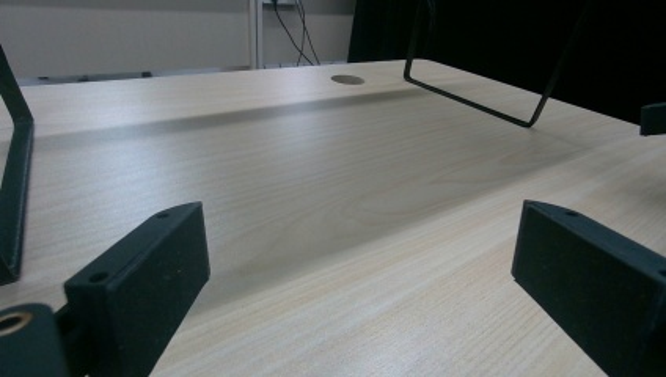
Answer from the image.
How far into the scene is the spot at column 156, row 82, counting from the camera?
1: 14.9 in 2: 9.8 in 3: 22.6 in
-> 1
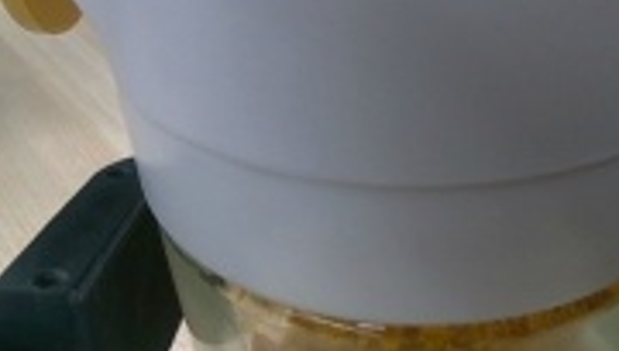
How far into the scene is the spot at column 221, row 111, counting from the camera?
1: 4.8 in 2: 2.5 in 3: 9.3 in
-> 2
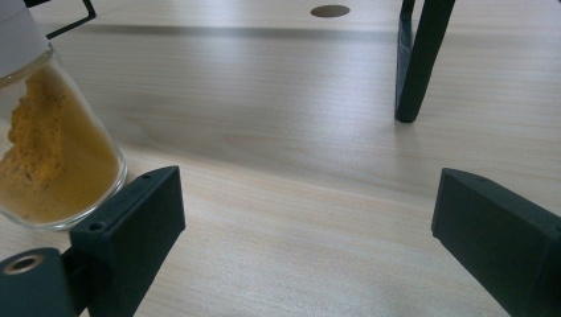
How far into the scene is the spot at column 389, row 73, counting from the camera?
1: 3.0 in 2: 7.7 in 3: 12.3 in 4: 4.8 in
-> 4
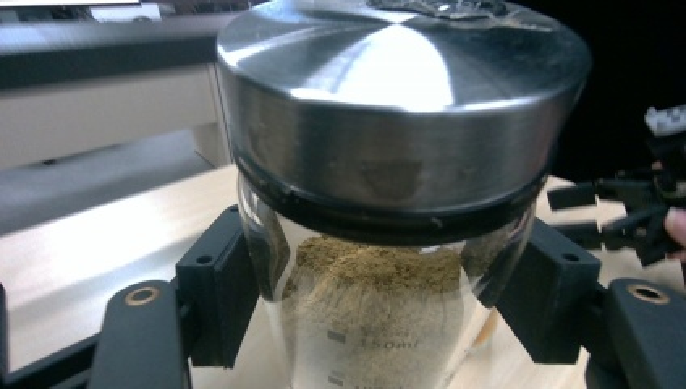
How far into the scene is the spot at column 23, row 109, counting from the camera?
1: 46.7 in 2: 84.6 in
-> 1
